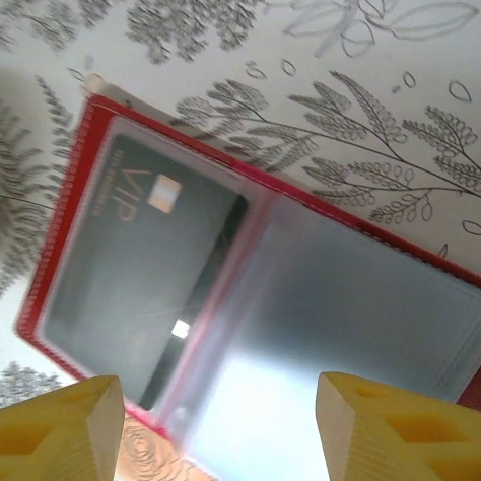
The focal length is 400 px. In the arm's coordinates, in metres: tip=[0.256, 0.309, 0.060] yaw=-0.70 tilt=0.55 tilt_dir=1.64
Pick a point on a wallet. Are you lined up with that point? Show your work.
Wallet: pixel (199, 279)
Where the gripper would land: (266, 342)
Gap right in the image ≈ -0.023 m
Gap up in the image ≈ 0.020 m
Image right, in the arm's axes = (cos(yaw), sin(yaw)) = (cos(-0.70), sin(-0.70)) = (0.765, -0.644)
Image up, in the arm's axes = (-sin(yaw), cos(yaw)) = (0.644, 0.765)
Move = gap right · image right + gap up · image up = -0.023 · (0.765, -0.644) + 0.020 · (0.644, 0.765) = (-0.005, 0.030) m
Goal = tip + move = (0.256, 0.309) + (-0.005, 0.030) = (0.251, 0.339) m
Distance to move = √((-0.005)² + 0.030²) = 0.030 m
Lined up (within 0.02 m)? 0.030 ≥ 0.02, so no
